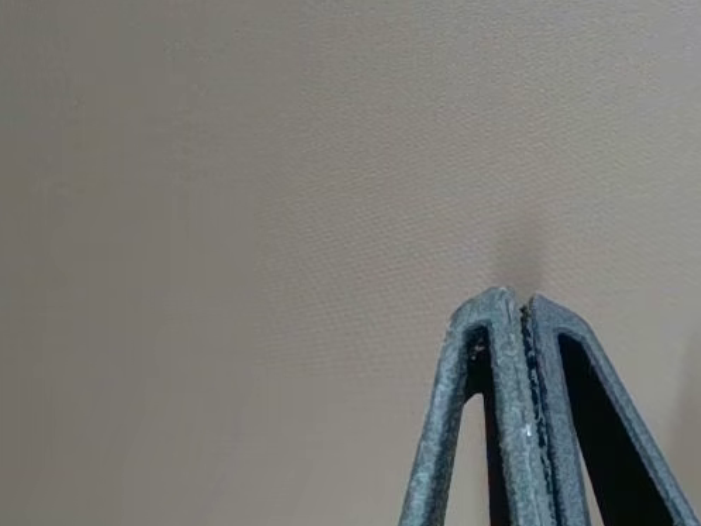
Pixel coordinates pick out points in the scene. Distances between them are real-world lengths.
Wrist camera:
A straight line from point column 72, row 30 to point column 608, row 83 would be 23.6 centimeters long.
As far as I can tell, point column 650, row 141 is 44.4 centimeters from the camera.
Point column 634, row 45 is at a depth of 41.6 centimeters.
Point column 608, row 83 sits 42.6 centimeters from the camera.
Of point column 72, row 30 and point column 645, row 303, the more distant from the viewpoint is point column 645, row 303.
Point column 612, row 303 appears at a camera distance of 50.0 centimeters.
